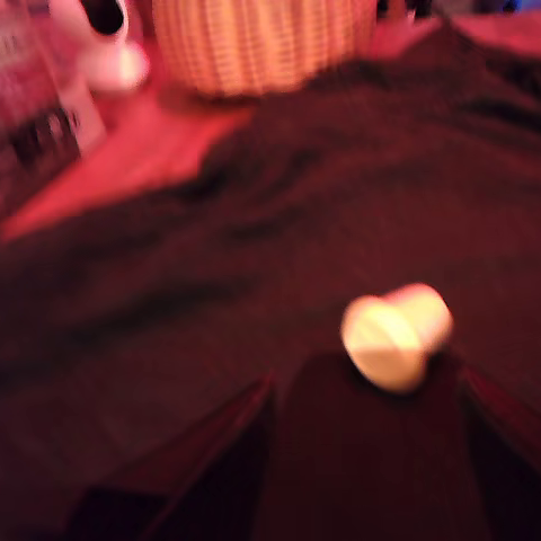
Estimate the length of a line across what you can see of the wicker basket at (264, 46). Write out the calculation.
Real size ≈ 20.1 cm
Edges: (160, 47), (366, 47)
Apparent size = 366 - 160 = 206 px
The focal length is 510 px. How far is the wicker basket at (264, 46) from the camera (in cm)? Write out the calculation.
Depth = focal length * real size / apparent size = 510 * 20.1 / 206 = 49.8 cm
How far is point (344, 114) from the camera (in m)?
0.343
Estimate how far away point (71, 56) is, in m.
0.527
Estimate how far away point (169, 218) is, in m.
0.303
